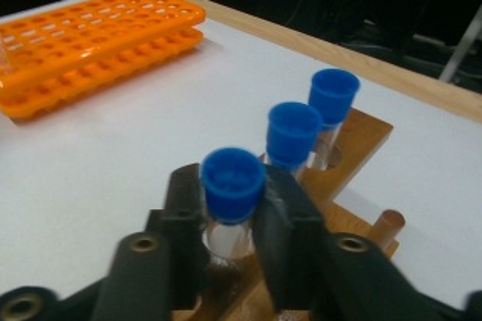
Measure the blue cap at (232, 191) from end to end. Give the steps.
Physical span ≈ 2.0 cm
Endpoints: (232, 149), (232, 223)
Span in pixels = 223 − 149 = 74 px
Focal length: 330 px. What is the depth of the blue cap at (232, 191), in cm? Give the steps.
Depth = focal length × physical span ÷ span in pixels = 330 × 2.0 ÷ 74 = 8.9 cm
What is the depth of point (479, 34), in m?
1.282
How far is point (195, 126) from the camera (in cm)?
30.4
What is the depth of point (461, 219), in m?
0.227
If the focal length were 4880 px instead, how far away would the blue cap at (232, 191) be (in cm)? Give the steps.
Depth = focal length × physical span ÷ span in pixels = 4880 × 2.0 ÷ 74 = 131.9 cm
